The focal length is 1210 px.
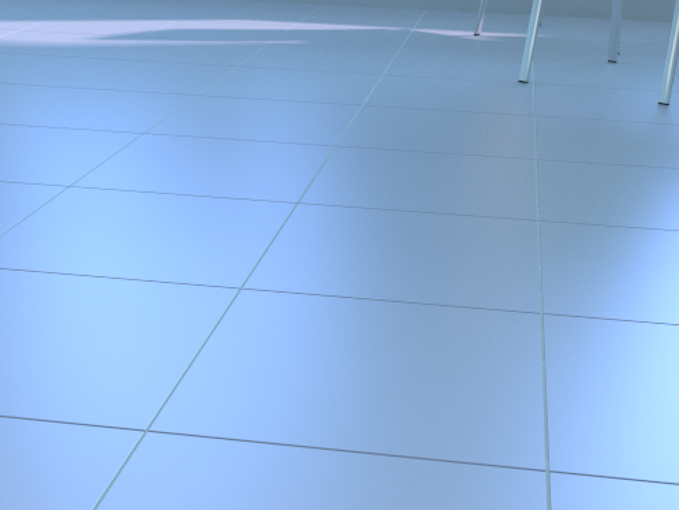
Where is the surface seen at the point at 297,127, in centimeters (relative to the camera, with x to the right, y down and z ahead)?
(-8, -24, 230)

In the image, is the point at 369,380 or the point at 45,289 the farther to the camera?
the point at 45,289

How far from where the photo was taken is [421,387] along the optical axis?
118 centimetres

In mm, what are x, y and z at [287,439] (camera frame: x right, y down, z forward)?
(-46, 163, 1063)

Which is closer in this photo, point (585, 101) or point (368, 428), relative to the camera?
point (368, 428)

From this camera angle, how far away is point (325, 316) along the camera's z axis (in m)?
1.36

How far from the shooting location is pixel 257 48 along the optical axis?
10.6ft

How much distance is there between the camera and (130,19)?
368 cm

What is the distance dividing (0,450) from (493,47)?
2.59 m

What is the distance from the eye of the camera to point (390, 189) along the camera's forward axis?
1.89m

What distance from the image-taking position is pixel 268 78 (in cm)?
280

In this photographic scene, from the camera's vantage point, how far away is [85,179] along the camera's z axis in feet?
6.19

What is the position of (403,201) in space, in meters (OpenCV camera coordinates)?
(0.10, -0.08, 1.83)

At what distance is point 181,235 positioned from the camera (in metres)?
1.63

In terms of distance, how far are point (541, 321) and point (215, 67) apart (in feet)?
5.62

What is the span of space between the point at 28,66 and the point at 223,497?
6.84ft

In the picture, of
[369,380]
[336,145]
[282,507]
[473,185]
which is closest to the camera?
[282,507]

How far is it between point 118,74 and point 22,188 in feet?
3.30

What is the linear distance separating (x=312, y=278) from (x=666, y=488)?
1.93ft

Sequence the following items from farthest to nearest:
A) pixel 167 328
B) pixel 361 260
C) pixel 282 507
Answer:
pixel 361 260, pixel 167 328, pixel 282 507

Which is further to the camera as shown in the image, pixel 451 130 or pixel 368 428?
pixel 451 130

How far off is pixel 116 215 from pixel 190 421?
2.22 ft

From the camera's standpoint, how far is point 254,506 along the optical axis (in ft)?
3.11
